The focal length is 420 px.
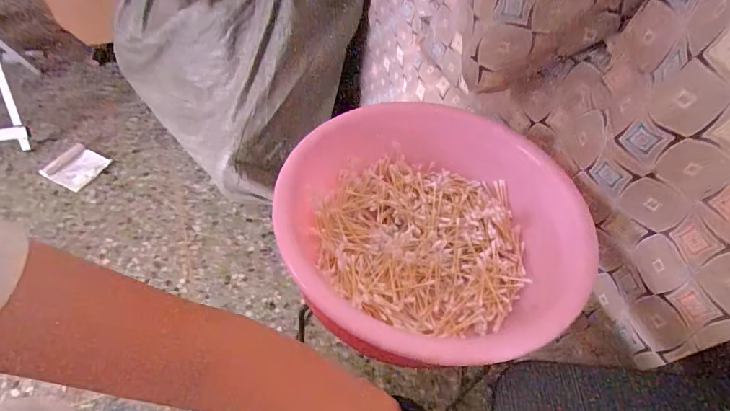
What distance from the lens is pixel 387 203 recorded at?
54.4 cm

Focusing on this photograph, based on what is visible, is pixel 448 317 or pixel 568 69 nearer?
pixel 448 317

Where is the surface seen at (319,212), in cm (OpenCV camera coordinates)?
(-5.5, 0.8, 50.4)

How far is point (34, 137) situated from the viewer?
1126mm

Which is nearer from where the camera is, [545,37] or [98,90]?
[545,37]

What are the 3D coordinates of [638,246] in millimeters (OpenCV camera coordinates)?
(317, 48, 482)

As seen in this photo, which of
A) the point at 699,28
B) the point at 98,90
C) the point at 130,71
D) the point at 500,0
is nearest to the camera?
the point at 699,28

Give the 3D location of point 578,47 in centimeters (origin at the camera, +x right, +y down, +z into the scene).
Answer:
(25.5, -18.9, 49.6)

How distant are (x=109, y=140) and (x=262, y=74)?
1.836 feet

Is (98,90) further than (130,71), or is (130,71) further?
(98,90)

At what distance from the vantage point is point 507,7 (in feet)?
1.523

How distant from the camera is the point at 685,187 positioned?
16.15 inches

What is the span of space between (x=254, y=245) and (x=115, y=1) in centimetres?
70.0

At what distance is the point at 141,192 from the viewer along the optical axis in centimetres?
108.1

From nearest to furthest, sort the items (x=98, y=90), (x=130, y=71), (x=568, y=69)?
(x=568, y=69)
(x=130, y=71)
(x=98, y=90)

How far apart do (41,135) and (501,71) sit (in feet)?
4.034

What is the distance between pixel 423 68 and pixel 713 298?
25.92 inches

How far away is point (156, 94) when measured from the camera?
1107mm

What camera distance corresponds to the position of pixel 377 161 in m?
0.562

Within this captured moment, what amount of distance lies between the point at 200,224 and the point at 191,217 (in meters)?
0.034

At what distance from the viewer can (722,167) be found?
1.247 feet

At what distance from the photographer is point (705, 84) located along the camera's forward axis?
0.351 m

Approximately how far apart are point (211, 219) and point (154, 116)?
1.260ft
